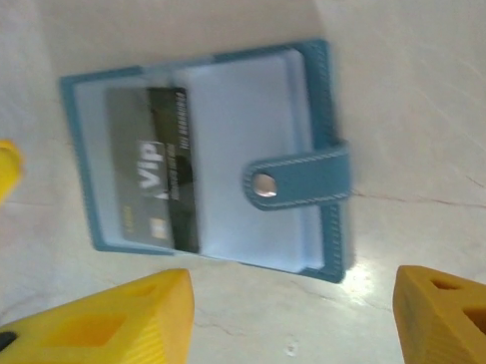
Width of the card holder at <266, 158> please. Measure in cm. 9.8 cm
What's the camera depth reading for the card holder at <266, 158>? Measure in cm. 17.2 cm
